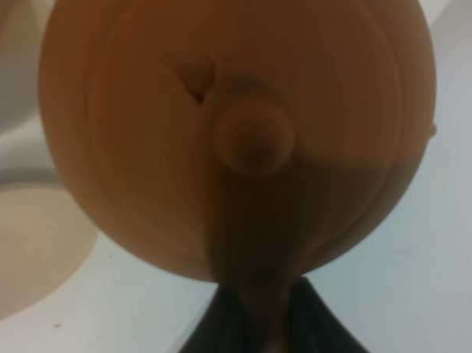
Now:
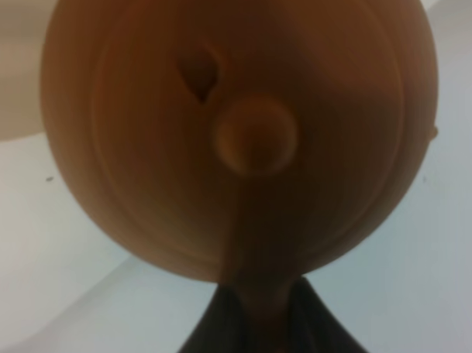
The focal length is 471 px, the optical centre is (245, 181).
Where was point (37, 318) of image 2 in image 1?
out of view
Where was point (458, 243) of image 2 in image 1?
[452, 293]
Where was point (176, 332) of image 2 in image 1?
out of view
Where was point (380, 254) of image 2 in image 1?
[382, 316]
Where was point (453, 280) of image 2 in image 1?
[456, 330]
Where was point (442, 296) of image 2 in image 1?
[451, 348]
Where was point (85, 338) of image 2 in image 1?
out of view
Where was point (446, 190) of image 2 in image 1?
[426, 244]
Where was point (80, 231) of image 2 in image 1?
[96, 352]
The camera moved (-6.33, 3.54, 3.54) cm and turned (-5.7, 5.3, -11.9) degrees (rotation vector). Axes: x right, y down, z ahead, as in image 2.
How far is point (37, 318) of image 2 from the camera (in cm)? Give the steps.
In image 1: out of view, so can't triangulate
Depth by eye ≈ 45.9 cm
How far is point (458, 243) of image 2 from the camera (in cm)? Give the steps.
In image 1: (452, 293)
Lens distortion: small
Corrected for the turn = (452, 293) rotated by (5.7, -5.3, 11.9) degrees = (377, 275)
Disparity in x = 377 - 458 = -81 px
Pixels from centre = 377 - 245 = 132 px
Depth = (focal length · move right - pixels from centre · move ahead) / disparity = (471 · (-6.33) - 132 · 3.54) / (-81) = (-2981.43 - 467.28) / (-81) = -3448.71 / (-81) = 42.6 cm
